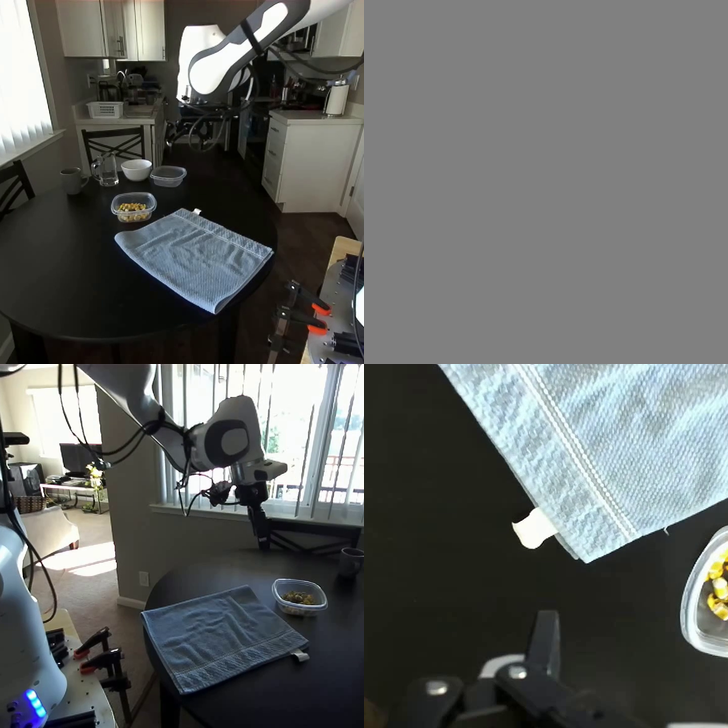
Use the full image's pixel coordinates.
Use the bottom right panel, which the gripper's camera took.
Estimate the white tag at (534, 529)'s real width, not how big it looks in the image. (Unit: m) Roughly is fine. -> 0.04
